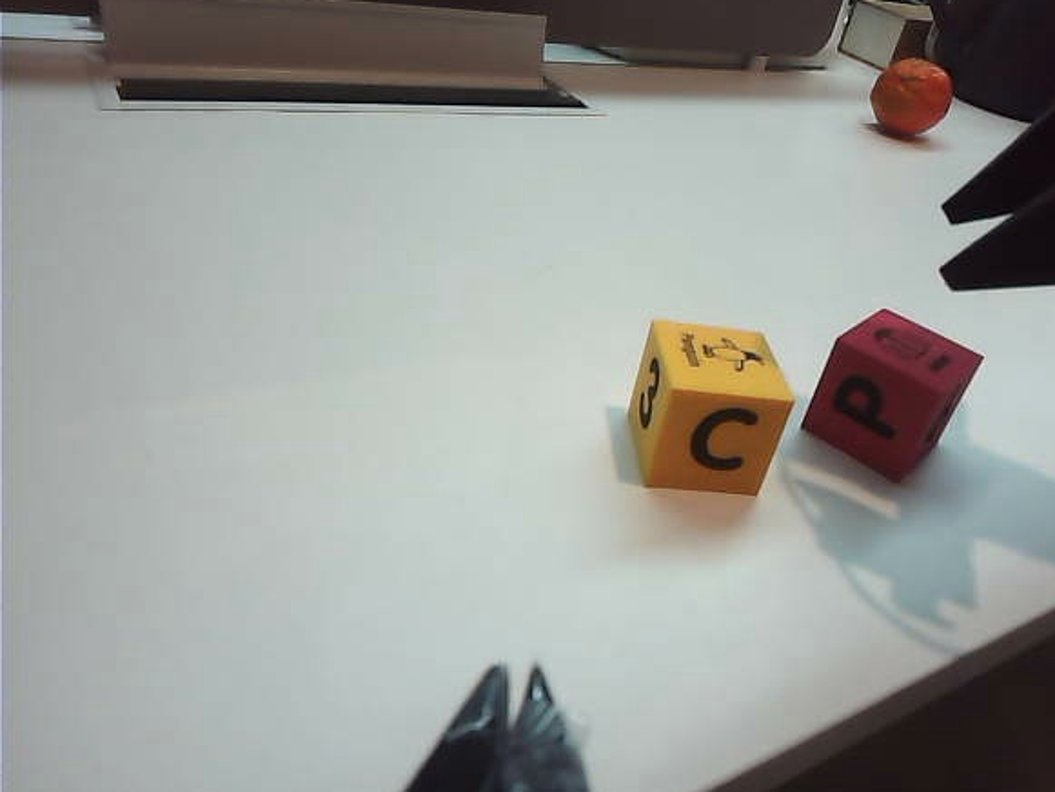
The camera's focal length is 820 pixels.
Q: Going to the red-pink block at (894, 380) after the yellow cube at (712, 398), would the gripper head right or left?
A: right
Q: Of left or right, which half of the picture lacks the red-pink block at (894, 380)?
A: left
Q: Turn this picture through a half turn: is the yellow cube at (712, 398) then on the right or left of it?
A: left
